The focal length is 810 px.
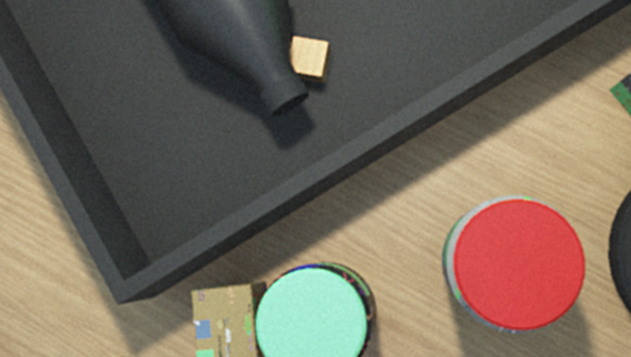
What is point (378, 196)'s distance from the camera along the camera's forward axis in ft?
1.939

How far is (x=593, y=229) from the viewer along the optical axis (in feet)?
1.873

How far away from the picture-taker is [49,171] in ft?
1.784

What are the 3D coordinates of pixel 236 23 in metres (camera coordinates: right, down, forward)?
(-0.052, -0.102, 0.532)

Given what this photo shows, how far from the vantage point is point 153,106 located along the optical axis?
2.015 ft

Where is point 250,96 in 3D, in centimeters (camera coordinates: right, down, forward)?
(-4.9, -6.2, 60.6)

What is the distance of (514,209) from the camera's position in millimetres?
458

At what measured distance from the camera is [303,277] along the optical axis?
1.626 feet

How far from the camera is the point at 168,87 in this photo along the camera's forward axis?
61.4 centimetres

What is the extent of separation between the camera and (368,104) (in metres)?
0.595

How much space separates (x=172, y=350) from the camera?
60.0 centimetres
